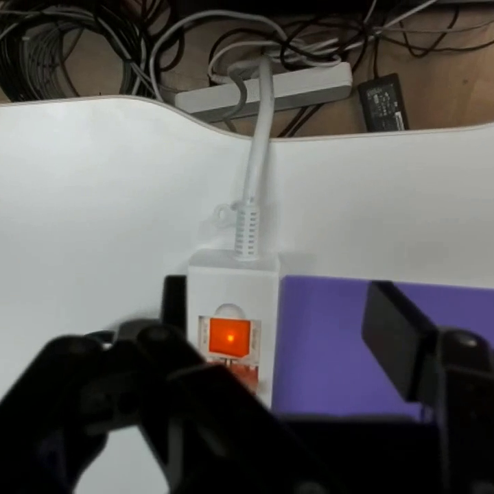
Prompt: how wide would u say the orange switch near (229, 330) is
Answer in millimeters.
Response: ~21 mm.

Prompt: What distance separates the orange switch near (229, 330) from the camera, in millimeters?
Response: ~268 mm.

